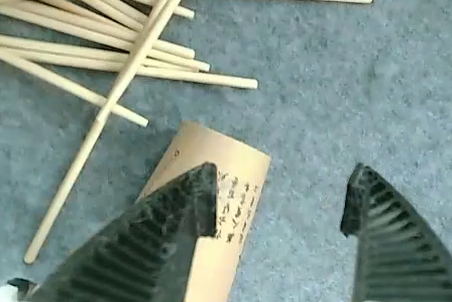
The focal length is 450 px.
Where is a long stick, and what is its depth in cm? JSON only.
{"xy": [153, 27], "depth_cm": 24.3}
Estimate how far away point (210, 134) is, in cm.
22.2
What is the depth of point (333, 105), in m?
0.290
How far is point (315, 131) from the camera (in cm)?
28.8
